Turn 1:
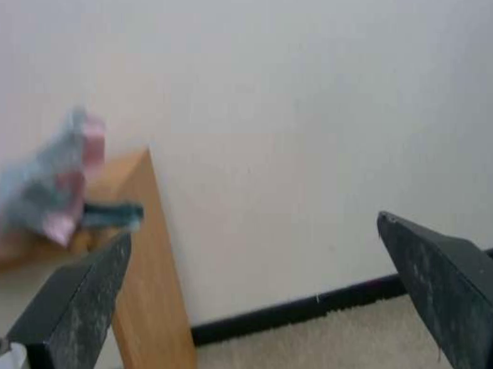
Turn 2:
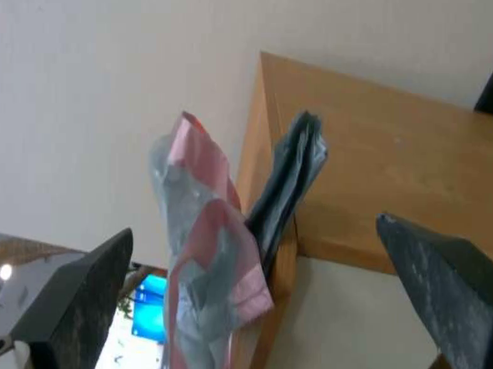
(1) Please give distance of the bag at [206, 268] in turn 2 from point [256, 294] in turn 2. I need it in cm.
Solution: Roughly 3.6 cm.
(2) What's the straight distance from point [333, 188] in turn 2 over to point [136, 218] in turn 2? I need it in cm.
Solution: Roughly 49.1 cm.
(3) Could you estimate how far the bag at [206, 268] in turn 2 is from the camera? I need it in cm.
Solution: Roughly 20.5 cm.
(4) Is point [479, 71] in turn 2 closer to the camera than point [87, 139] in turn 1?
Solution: No.
